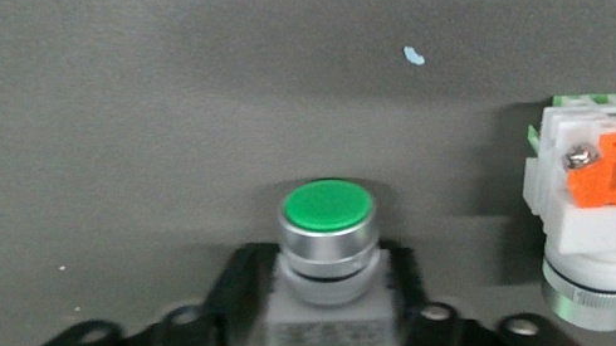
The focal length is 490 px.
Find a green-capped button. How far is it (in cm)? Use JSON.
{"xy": [324, 206], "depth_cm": 13.6}
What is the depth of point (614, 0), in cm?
13.0
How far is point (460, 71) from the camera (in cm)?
13.7
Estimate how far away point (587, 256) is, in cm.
12.9
